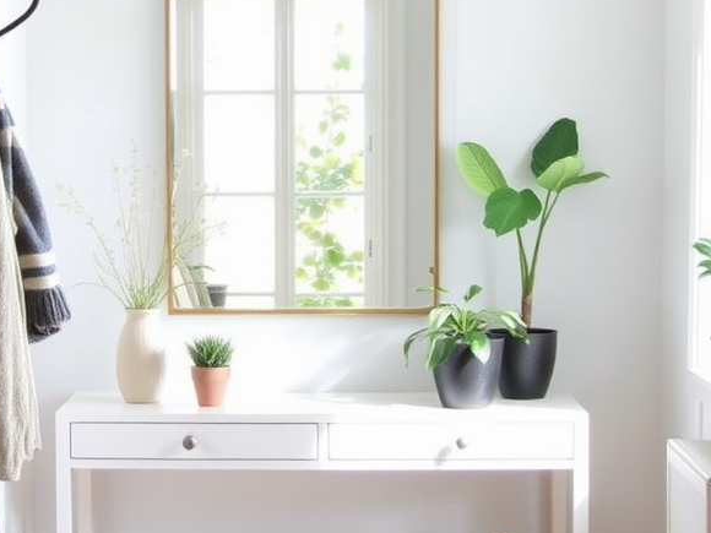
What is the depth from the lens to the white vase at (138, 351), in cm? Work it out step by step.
Edge pixels: (141, 308), (141, 405)
True span across the view: about 23.1 cm
Span in the image = 405 - 308 = 97 px
Focal length: about 1490 px
Depth = focal length * true span / span in the image = 1490 * 23.1 / 97 = 354.8 cm
